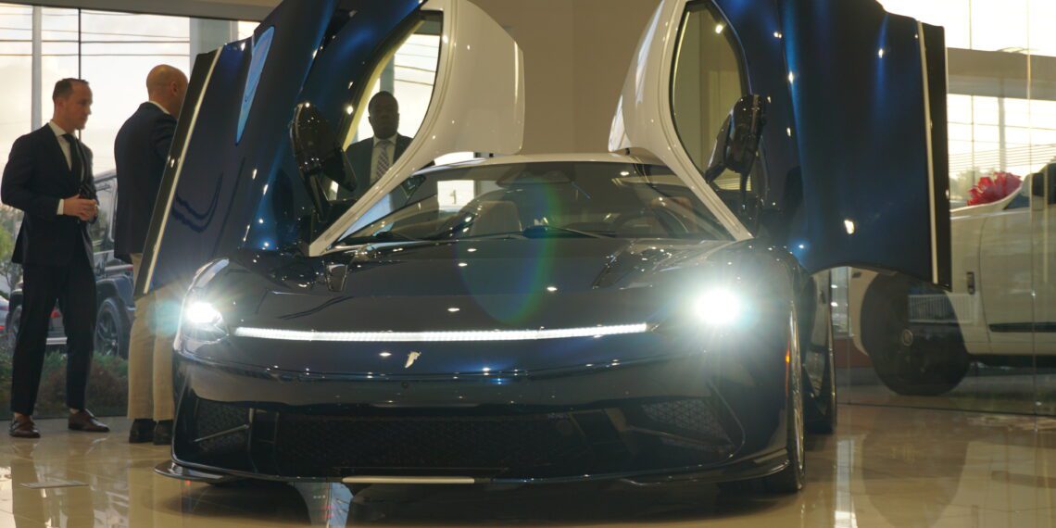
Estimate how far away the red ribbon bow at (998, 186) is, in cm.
707.4
